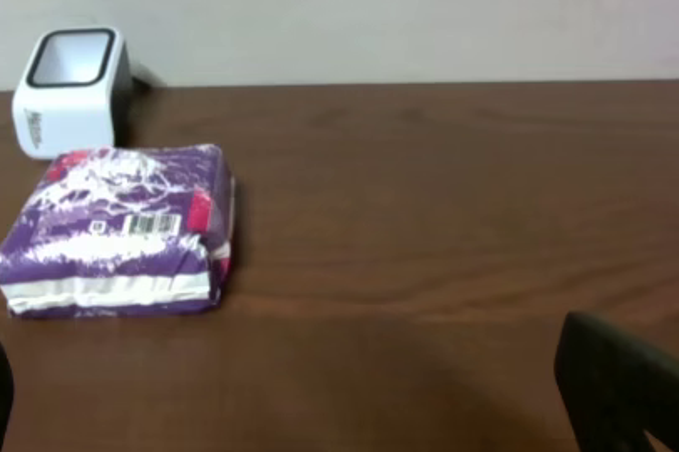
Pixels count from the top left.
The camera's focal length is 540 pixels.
<question>Can the hand, opened 20 cm, get around the purple packet? True or false?</question>
<answer>true</answer>
<question>Tell me the distance from the viewpoint to the purple packet. (in centimetres)</question>
<answer>30.2</answer>
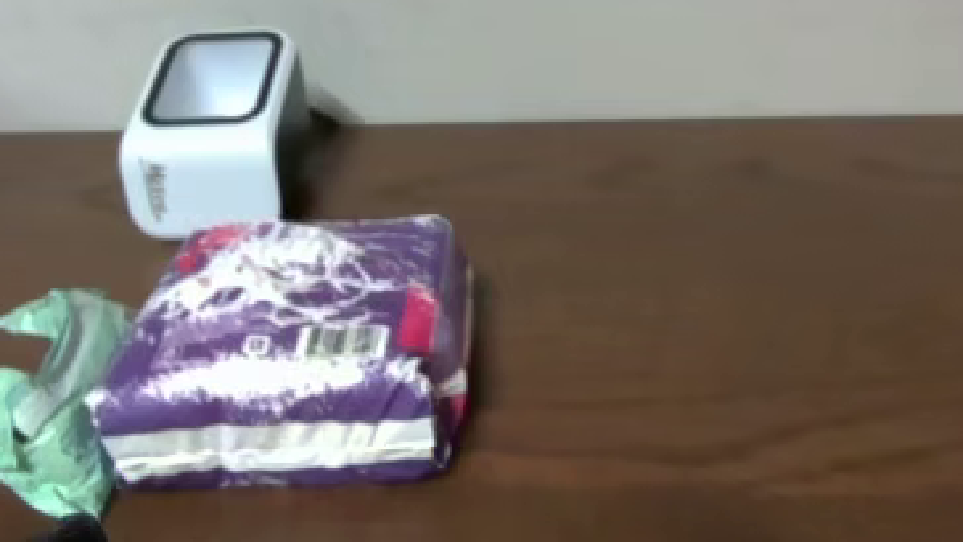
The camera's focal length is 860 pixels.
<question>Tell me the distance from the viewpoint to the green packet near (19, 411). (in centimetres)</question>
<answer>30.6</answer>
